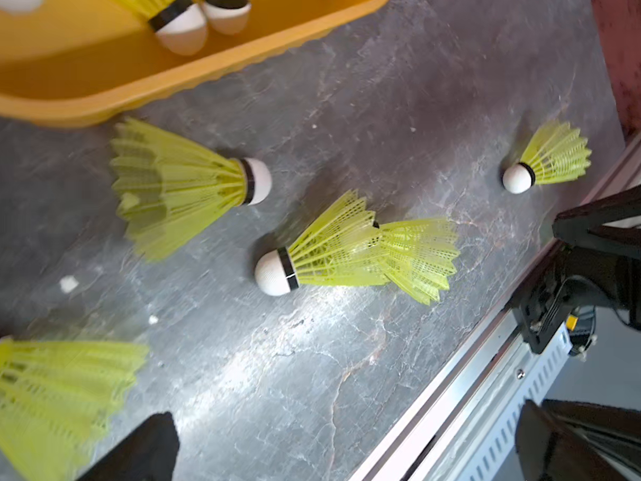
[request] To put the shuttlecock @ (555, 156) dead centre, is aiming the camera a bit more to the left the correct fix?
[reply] No.
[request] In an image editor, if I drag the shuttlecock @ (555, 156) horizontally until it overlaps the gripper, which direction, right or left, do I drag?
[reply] Left.
